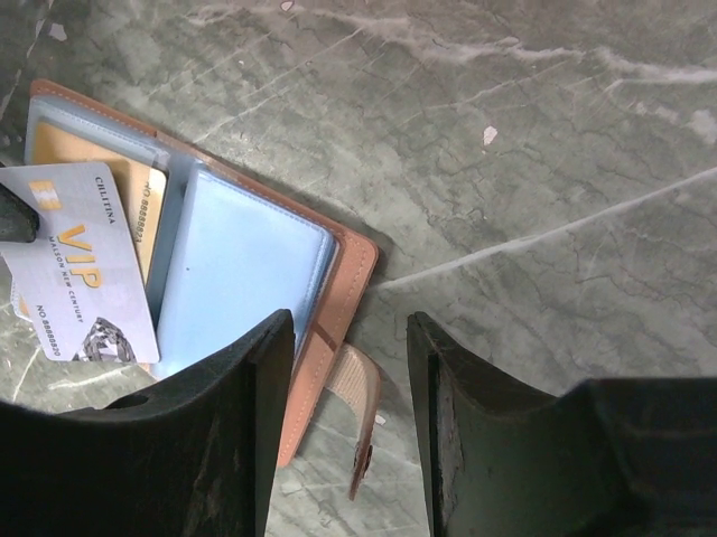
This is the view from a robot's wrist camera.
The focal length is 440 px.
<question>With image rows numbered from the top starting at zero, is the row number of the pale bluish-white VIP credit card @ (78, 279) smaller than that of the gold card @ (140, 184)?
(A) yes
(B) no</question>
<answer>B</answer>
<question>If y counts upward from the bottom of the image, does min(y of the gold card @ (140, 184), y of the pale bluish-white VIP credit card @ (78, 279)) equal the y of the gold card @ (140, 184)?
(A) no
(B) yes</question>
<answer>A</answer>
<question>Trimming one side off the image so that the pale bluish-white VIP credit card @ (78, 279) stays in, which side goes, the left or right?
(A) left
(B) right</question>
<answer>B</answer>
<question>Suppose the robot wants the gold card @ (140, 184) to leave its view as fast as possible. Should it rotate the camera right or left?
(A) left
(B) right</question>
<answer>B</answer>
